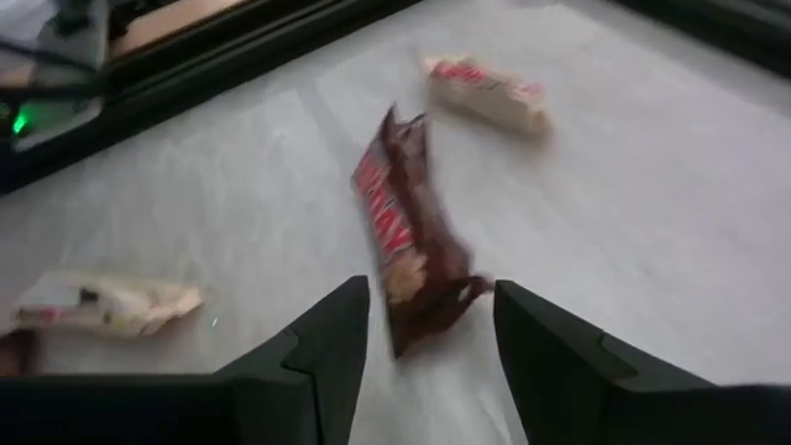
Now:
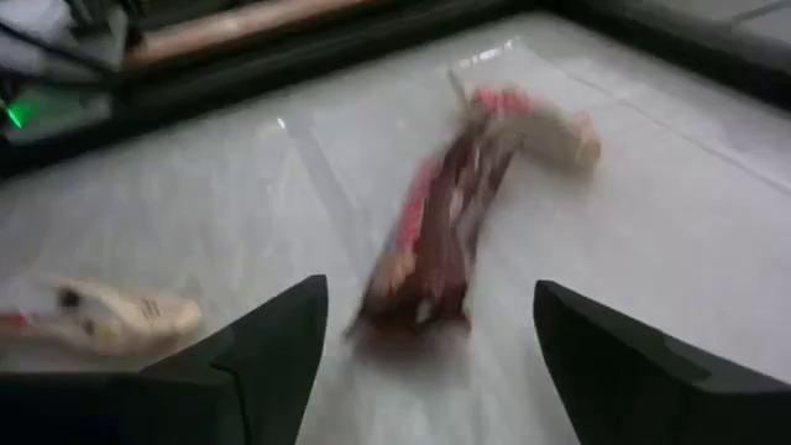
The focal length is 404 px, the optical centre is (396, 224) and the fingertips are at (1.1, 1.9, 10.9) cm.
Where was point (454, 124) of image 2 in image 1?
[424, 95]
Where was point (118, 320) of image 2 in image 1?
[130, 311]
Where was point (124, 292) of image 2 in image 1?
[133, 286]
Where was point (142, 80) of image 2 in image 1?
[130, 75]
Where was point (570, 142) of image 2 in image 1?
[522, 113]
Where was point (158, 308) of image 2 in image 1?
[161, 297]
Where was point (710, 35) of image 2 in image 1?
out of view
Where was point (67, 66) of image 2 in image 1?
[57, 70]
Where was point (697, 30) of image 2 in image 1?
out of view
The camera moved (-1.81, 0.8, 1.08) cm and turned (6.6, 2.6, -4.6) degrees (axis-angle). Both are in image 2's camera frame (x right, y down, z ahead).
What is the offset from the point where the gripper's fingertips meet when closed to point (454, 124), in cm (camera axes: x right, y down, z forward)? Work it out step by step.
In image 1: (424, 95)
Lens distortion: small
Corrected for the turn = (424, 95) rotated by (-6.6, -2.6, 4.6) degrees = (413, 147)
Parallax in x = 413 - 454 = -41 px
Pixels from centre = 413 - 396 = 17 px
Depth = (focal length * move right - pixels from centre * move ahead) / parallax = (404 * (-1.81) - 17 * 1.08) / (-41) = (-731.24 - 18.36) / (-41) = -749.6 / (-41) = 18.3 cm
Right of the camera = (x - centre x) * depth / focal length = (454 - 396) * 18.3 / 404 = 2.6 cm
Down from the camera = (y - centre y) * depth / focal length = (124 - 224) * 18.3 / 404 = -4.5 cm
From the fingertips = (right, down, depth) - fingertips = (2.6, -4.5, 18.3) - (1.1, 1.9, 10.9) = (1.5, -6.4, 7.4) cm
Between the fingers? no
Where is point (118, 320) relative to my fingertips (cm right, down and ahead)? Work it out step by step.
In image 1: (130, 311)
Lens distortion: small
Corrected for the turn = (130, 311) rotated by (-6.6, -2.6, 4.6) degrees = (86, 341)
Parallax in x = 86 - 118 = -32 px
Pixels from centre = 86 - 396 = -310 px
Depth = (focal length * move right - pixels from centre * move ahead) / parallax = (404 * (-1.81) - (-310) * 1.08) / (-32) = (-731.24 - (-334.8)) / (-32) = -396.44 / (-32) = 12.4 cm
Right of the camera ~ -8.7 cm
Down from the camera ~ 3.0 cm
From the fingertips = (right, down, depth) - fingertips = (-8.7, 3.0, 12.4) - (1.1, 1.9, 10.9) = (-9.8, 1.1, 1.5) cm
Between the fingers? no
